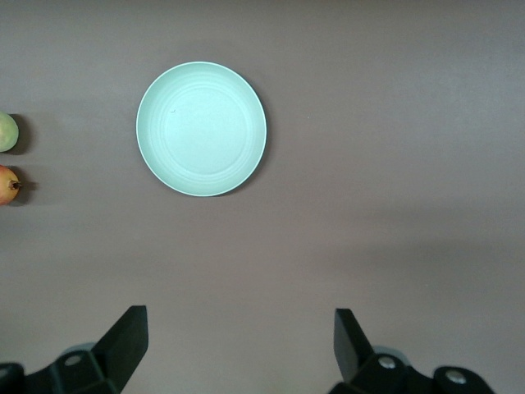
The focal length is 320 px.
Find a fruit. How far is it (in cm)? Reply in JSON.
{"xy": [8, 125], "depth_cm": 55.5}
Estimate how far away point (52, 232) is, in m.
0.62
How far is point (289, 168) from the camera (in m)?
0.57
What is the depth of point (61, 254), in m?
0.63
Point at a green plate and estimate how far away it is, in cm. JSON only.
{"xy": [201, 122], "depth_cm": 56.4}
